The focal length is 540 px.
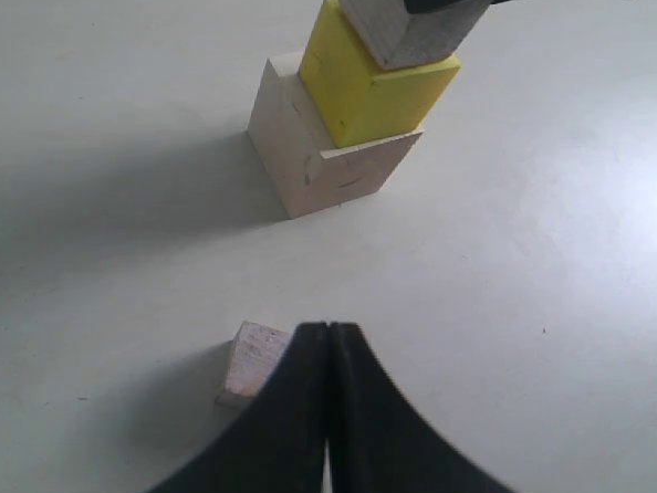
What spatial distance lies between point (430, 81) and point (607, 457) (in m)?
0.29

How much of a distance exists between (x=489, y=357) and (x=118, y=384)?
0.24m

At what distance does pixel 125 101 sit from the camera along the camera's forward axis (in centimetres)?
38.7

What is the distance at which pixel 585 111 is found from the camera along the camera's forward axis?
0.55 m

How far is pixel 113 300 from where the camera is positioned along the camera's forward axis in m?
0.33

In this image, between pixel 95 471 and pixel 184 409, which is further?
pixel 184 409

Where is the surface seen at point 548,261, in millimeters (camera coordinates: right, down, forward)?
(179, 12, 448)

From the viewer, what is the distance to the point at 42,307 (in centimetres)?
31.5

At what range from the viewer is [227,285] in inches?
13.93

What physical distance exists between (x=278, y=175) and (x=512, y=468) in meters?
0.25

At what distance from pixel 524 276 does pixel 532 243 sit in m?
0.03

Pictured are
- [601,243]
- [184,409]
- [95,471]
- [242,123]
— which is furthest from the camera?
[601,243]

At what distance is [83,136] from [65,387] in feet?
0.54

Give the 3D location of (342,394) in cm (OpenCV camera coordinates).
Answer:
(0.2, 2.4, 9.0)

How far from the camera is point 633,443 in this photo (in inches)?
15.79

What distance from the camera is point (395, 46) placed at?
0.873 feet

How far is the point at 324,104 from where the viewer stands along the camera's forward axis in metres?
0.32

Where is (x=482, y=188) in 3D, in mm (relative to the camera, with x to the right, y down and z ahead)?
(130, -49, 458)

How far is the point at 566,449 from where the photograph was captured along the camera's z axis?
1.254ft

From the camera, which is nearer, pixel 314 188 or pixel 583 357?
pixel 314 188

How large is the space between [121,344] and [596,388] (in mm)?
333

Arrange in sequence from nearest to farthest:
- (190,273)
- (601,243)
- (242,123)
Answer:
(190,273)
(242,123)
(601,243)

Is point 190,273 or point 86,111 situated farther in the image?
point 86,111
